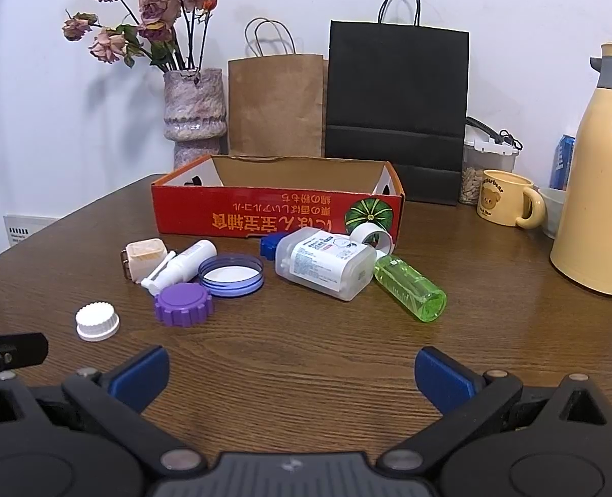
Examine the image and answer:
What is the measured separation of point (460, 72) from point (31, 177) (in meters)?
1.266

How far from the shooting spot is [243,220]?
0.485m

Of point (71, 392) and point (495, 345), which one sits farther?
point (495, 345)

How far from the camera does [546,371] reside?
261mm

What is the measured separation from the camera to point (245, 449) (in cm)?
20.1

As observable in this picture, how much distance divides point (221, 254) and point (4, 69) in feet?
3.912

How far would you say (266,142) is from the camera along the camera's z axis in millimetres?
751

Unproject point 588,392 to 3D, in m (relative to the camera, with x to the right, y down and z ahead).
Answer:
(0.070, 0.034, 0.068)

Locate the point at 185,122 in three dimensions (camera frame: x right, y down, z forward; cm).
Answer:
(-24.2, -25.7, 70.8)

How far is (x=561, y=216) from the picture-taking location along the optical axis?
436mm

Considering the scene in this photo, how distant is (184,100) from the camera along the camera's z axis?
690 millimetres

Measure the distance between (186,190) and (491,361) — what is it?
406 millimetres

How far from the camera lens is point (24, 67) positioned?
85.0 cm

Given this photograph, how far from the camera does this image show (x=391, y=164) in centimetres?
67.6

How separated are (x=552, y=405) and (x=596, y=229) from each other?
0.430 metres

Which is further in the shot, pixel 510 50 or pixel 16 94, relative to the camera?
pixel 16 94

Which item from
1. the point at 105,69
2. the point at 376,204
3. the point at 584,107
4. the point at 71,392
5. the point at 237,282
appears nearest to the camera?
the point at 71,392

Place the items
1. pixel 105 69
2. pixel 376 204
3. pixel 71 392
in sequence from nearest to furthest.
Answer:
pixel 71 392 → pixel 376 204 → pixel 105 69

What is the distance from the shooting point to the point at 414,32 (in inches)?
22.80

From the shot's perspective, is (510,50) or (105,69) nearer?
(510,50)

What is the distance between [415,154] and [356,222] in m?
0.274

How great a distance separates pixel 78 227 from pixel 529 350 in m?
0.638

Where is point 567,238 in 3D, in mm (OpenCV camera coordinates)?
(347, -16, 413)
